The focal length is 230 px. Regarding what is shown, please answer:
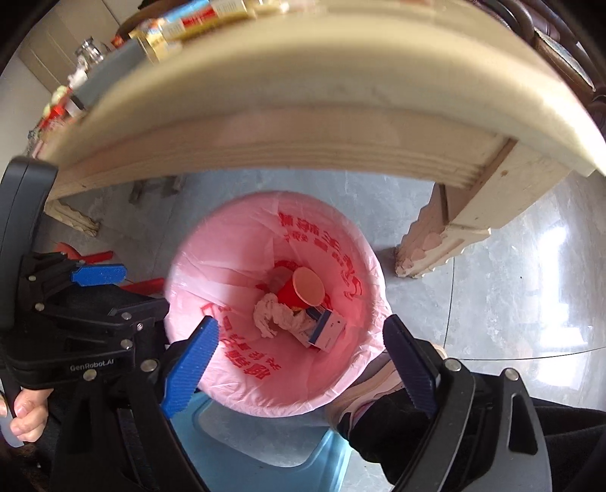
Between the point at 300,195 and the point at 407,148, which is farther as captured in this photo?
the point at 300,195

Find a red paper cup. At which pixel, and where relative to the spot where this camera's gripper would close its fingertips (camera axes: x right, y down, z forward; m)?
(300,287), offset (0.000, 0.022, 0.292)

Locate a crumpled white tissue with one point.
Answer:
(271,310)

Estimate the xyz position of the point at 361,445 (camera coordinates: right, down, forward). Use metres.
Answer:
(0.081, 0.255, 0.226)

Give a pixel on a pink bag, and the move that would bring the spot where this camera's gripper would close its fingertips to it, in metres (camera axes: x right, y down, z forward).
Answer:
(197, 302), offset (-0.147, 0.031, 0.174)

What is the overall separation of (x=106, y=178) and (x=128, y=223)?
601 mm

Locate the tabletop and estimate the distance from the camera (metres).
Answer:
(278, 56), 0.070 metres

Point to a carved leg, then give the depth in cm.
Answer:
(435, 242), 26.1 cm

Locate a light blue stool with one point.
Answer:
[243, 477]

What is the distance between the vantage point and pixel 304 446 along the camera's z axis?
40.9 centimetres

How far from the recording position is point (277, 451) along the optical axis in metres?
0.412

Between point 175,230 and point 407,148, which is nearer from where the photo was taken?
point 407,148

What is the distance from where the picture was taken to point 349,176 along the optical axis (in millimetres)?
563

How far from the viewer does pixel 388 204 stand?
0.524m

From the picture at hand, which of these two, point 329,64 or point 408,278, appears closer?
point 329,64

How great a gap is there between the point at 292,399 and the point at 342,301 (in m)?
0.174

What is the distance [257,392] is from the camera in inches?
9.26

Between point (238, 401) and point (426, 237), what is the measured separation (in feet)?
0.992

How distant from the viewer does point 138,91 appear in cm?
8.6

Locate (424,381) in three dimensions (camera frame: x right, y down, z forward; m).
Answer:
(0.043, 0.044, 0.064)

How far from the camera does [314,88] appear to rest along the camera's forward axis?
0.082 m

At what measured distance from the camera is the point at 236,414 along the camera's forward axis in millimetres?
452

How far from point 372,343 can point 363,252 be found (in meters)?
0.090
